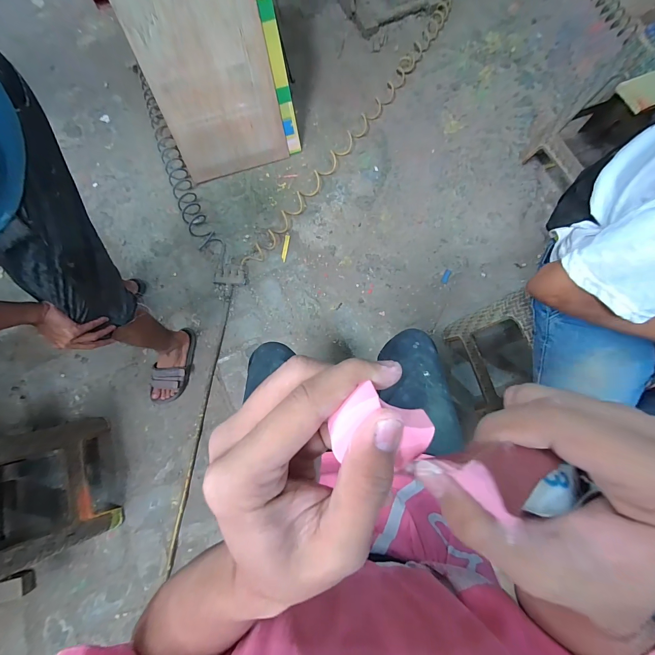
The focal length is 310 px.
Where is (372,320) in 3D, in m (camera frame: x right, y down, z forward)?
(0.172, -0.028, 1.170)

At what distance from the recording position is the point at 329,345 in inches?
44.20

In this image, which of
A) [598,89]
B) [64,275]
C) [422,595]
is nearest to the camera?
[422,595]

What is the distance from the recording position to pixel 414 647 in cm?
20.1

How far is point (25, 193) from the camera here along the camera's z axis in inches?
17.10

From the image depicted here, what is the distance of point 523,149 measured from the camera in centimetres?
130.3

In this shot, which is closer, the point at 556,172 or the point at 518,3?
the point at 556,172

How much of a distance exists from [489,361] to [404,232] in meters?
0.612

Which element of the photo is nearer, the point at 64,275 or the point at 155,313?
the point at 64,275

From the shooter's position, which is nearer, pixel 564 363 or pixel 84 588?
pixel 564 363

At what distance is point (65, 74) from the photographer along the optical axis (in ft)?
4.656

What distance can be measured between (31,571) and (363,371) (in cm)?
149.6

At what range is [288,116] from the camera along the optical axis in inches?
48.14

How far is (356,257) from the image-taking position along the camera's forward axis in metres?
1.229

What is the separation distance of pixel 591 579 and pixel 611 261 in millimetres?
410

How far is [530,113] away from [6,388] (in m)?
2.381

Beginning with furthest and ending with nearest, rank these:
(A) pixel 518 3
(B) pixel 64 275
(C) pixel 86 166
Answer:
(A) pixel 518 3 > (C) pixel 86 166 > (B) pixel 64 275

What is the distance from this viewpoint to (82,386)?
1.102m

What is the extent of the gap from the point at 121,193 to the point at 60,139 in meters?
0.384

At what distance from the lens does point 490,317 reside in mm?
852

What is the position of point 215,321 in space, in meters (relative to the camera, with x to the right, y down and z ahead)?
(-0.422, -0.024, 1.154)

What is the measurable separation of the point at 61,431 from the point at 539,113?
7.116ft

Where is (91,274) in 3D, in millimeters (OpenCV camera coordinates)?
(-453, -102, 589)
